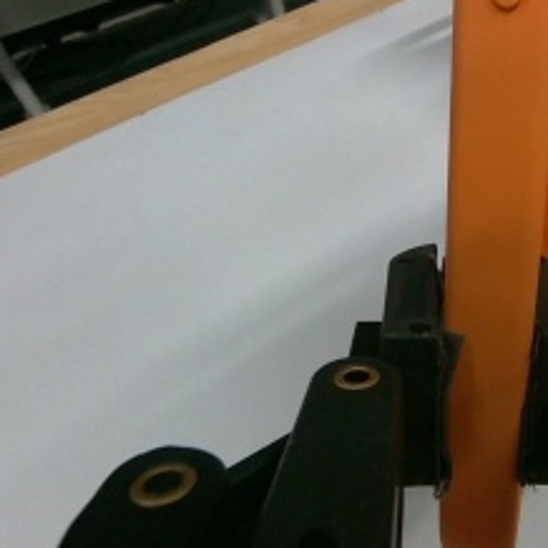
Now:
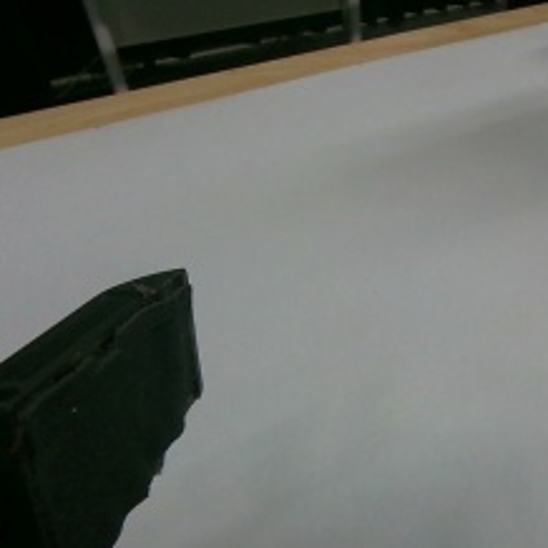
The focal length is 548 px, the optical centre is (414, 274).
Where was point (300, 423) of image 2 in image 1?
out of view
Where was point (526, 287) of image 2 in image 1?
hidden
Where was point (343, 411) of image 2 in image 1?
out of view
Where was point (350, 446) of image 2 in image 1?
out of view
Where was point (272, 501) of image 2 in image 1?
out of view
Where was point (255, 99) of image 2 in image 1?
out of view
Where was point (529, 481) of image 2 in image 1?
out of view
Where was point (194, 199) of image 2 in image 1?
out of view
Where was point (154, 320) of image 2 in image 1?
on the gripper
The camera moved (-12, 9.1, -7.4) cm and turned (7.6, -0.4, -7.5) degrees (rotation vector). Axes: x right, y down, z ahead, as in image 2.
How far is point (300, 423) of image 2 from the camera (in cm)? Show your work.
Same point in image 1: out of view, so can't triangulate
Estimated depth ≈ 19.3 cm
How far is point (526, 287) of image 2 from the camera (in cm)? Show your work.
Same point in image 1: hidden, so can't triangulate
Estimated depth ≈ 24.8 cm
